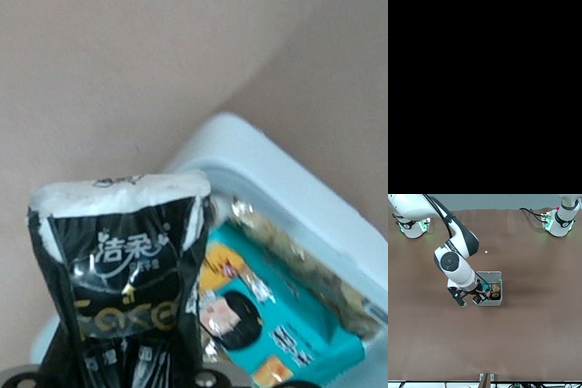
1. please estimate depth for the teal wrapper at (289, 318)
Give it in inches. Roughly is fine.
10
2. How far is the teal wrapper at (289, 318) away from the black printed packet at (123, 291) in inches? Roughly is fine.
5
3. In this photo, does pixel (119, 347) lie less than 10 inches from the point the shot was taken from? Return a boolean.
true
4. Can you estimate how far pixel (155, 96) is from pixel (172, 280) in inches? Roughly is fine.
8
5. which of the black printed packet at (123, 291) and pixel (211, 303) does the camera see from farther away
pixel (211, 303)
